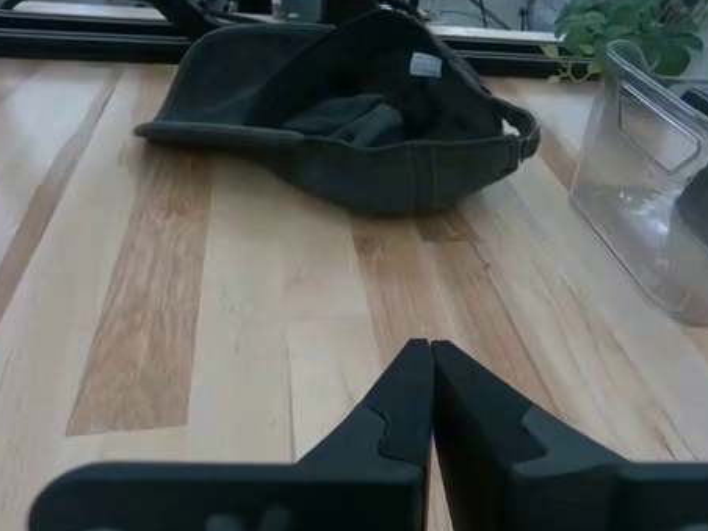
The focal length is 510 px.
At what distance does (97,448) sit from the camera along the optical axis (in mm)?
202

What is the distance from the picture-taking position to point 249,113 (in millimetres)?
406

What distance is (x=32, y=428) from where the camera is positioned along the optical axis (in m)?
0.207

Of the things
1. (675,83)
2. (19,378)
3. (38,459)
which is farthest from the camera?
(675,83)

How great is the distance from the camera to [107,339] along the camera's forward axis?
0.799ft

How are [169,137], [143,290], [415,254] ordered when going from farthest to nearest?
[169,137] → [415,254] → [143,290]

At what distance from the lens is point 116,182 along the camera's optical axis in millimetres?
343

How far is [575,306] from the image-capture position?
11.24 inches

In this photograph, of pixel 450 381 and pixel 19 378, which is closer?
pixel 450 381

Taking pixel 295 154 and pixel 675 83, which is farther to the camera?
pixel 675 83

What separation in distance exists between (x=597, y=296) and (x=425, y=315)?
0.356 ft

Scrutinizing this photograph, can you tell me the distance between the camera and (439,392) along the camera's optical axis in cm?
8.4

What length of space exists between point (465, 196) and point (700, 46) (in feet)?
1.096

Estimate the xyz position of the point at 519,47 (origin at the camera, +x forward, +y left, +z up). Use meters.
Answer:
(0.584, -0.194, 0.255)

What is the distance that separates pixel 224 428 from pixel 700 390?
0.757 feet

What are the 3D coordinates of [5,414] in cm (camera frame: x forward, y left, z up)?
(21.1, 14.1, -6.0)

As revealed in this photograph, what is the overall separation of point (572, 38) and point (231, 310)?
412mm

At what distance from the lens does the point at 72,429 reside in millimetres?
208

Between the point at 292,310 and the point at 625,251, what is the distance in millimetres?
216

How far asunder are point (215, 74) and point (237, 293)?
0.753 feet

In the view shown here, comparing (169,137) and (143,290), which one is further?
(169,137)

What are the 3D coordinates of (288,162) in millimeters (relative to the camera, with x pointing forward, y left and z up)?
(335, 42, 67)

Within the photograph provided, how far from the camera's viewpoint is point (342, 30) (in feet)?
1.348
